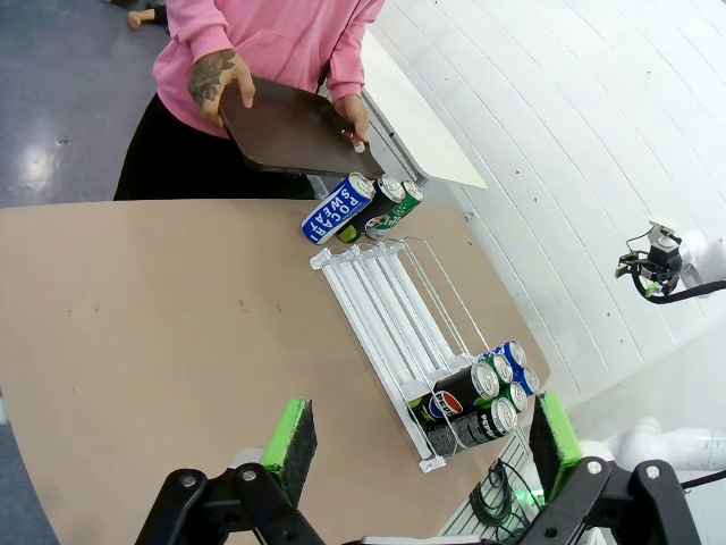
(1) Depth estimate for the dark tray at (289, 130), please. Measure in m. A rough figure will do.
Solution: 0.77
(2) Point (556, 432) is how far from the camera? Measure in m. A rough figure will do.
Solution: 0.11
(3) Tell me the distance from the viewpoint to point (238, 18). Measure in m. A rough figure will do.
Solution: 0.65
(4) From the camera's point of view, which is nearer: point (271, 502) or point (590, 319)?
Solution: point (271, 502)
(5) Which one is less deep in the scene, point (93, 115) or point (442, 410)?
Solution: point (442, 410)
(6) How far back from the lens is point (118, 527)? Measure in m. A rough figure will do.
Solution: 0.28
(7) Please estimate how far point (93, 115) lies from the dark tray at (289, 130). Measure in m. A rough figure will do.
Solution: 1.35
